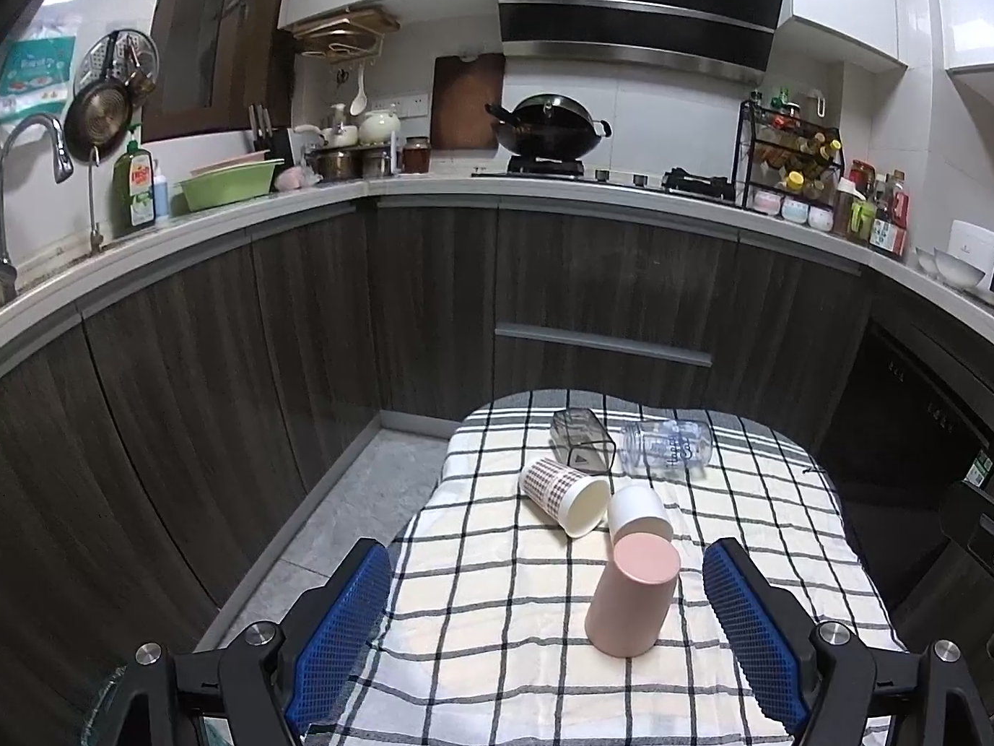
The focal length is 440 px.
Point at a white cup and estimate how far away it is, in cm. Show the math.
Location: (638, 513)
Edges: (607, 515), (665, 511)
Apparent span = √((665 - 607)² + (515 - 511)²) = 58 px
Physical span ≈ 6.3 cm
Distance from the camera = focal length × physical span / apparent span = 440 × 6.3 / 58 = 47.8 cm
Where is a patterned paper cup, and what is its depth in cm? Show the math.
Location: (562, 486)
Edges: (546, 514), (583, 472)
Apparent span = √((583 - 546)² + (514 - 472)²) = 56 px
Physical span ≈ 6.2 cm
Distance from the camera = focal length × physical span / apparent span = 440 × 6.2 / 56 = 48.7 cm
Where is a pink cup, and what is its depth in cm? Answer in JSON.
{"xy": [631, 594], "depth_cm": 32.9}
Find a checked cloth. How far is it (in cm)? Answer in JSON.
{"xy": [481, 693], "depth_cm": 32.9}
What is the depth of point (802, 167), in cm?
109.2
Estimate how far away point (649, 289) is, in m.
1.05
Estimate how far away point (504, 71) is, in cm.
121.6
